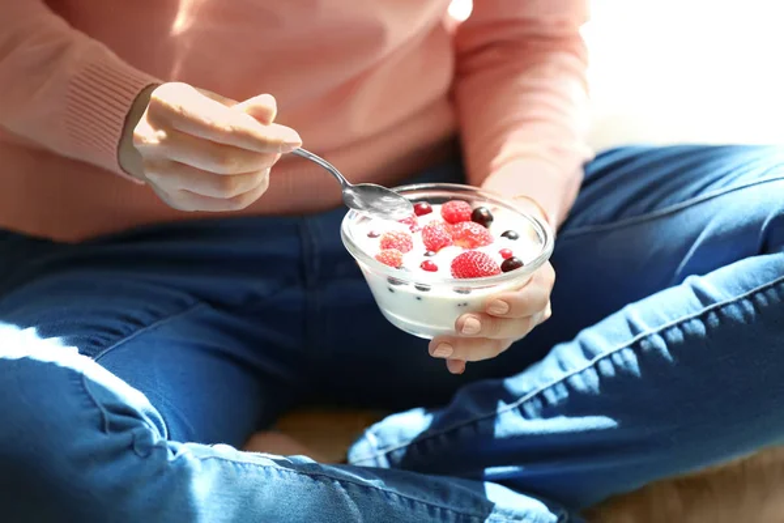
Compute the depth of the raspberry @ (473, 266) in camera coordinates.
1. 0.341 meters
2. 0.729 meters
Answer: 2
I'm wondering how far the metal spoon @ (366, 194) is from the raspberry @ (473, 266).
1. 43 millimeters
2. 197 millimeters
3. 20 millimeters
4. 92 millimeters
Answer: 4
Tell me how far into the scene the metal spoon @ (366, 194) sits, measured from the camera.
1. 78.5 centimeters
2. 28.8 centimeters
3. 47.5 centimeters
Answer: 1
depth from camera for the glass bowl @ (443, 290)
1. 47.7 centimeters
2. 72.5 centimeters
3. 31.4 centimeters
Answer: 2
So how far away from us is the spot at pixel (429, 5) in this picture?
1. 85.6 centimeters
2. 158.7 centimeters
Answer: 1
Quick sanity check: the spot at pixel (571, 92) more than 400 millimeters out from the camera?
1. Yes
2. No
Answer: 1
